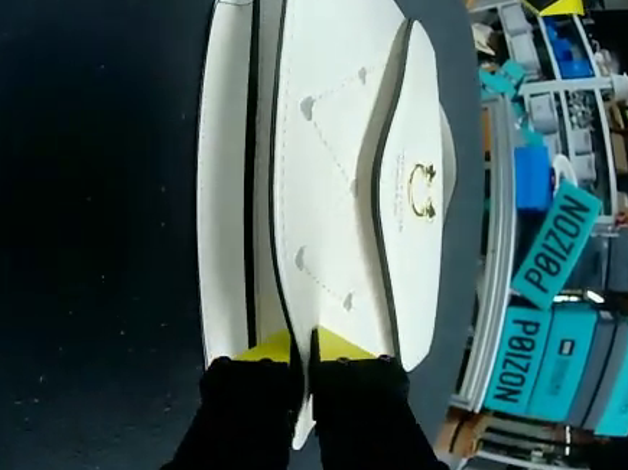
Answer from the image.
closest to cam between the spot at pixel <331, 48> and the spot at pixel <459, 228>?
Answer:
spot at pixel <331, 48>
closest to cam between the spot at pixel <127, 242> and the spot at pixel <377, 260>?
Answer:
spot at pixel <127, 242>
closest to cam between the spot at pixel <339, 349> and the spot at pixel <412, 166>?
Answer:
spot at pixel <339, 349>
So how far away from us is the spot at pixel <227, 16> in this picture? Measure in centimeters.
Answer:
12
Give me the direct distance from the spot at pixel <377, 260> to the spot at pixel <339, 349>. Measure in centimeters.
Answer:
5
